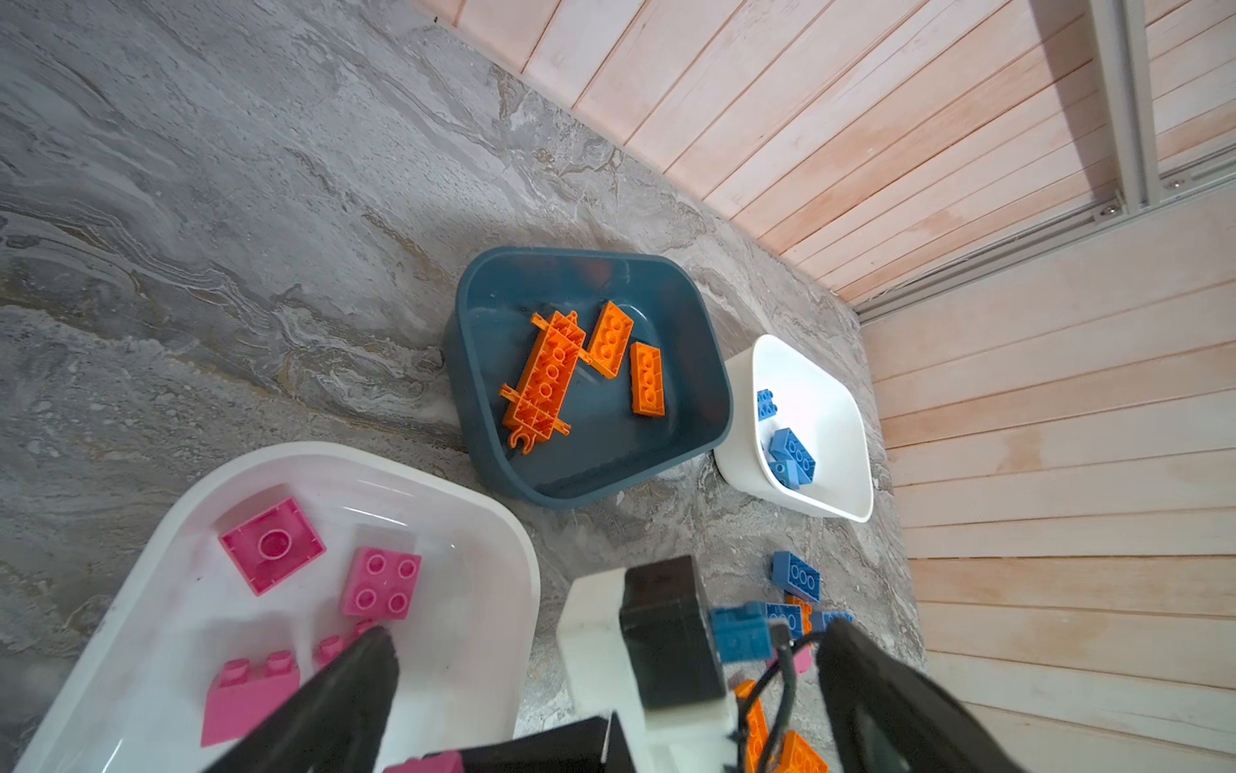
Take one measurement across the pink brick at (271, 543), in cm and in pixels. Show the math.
Physical span ≈ 3.1 cm
Edges: (254, 517), (291, 573)
Span in pixels = √((291 - 254)² + (573 - 517)²) = 67 px
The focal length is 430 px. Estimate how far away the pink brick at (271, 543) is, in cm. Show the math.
Depth = focal length × physical span / span in pixels = 430 × 3.1 / 67 = 19.9 cm
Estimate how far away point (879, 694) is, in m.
0.073
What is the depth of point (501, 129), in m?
0.397
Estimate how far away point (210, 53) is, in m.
0.267
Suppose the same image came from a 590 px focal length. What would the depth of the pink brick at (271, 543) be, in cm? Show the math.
Depth = focal length × physical span / span in pixels = 590 × 3.1 / 67 = 27.3 cm
